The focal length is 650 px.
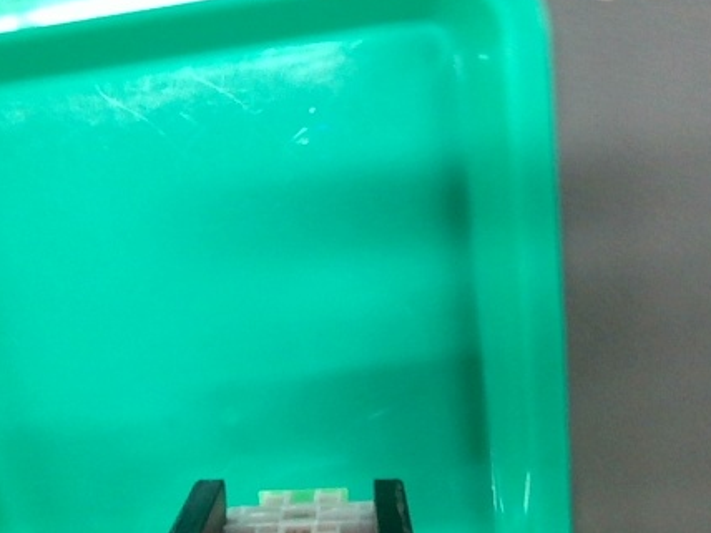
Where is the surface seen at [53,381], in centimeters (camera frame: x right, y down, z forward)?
(-12.4, 4.7, 25.9)

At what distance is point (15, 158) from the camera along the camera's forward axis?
238 mm

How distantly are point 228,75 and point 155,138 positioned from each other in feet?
0.117

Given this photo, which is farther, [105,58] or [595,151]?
[595,151]

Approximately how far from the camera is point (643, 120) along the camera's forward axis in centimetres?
24.3

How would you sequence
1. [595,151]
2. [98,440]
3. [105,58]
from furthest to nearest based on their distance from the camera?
[98,440], [595,151], [105,58]

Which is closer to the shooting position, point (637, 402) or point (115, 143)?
point (115, 143)

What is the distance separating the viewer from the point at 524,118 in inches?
8.40

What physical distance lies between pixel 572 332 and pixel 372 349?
0.081 meters

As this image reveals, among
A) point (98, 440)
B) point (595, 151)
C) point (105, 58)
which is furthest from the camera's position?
point (98, 440)

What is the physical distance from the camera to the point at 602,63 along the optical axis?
0.238 meters

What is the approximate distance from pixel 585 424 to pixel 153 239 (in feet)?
0.636

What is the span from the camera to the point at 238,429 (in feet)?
0.874

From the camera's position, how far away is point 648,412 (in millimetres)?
273

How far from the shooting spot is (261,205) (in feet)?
0.803

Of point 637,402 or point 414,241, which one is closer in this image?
point 414,241

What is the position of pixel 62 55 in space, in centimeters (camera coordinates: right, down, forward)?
(-10.0, -7.1, 21.9)

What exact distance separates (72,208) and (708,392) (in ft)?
0.883

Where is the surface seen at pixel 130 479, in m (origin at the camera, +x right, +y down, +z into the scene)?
(-0.097, 0.092, 0.271)

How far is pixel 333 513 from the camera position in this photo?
6.15 inches

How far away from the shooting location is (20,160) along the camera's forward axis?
0.781ft

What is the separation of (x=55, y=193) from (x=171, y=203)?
0.044m

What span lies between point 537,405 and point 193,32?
179 mm
